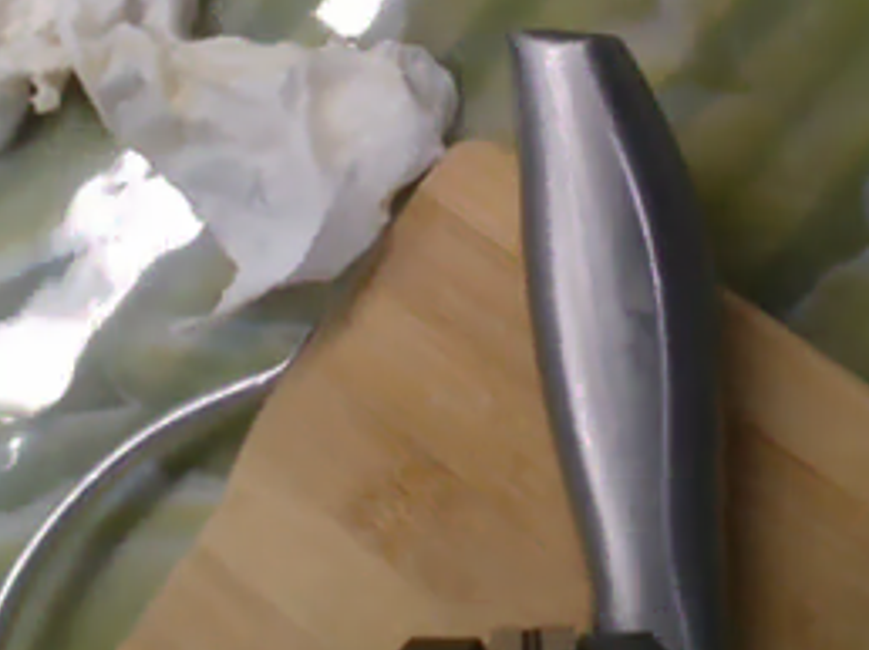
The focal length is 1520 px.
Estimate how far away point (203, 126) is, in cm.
31.1
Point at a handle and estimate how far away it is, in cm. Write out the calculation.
Position in the image: (618, 264)
Endpoints: (540, 354), (714, 339)
Apparent size = √((714 − 540)² + (354 − 339)²) = 175 px
Real size ≈ 3.0 cm
Depth = focal length × real size / apparent size = 1520 × 3.0 / 175 = 26.1 cm
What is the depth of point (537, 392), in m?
0.283
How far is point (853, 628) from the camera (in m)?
0.266
